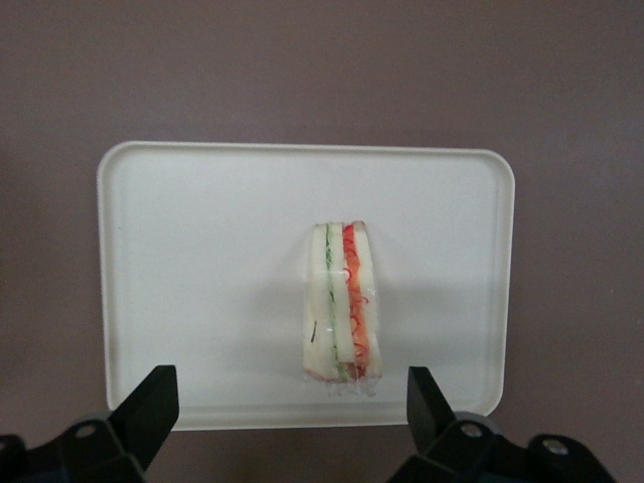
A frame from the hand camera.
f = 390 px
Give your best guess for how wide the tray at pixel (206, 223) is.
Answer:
268 millimeters
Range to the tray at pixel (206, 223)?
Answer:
356 millimeters
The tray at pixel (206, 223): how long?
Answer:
382 millimeters
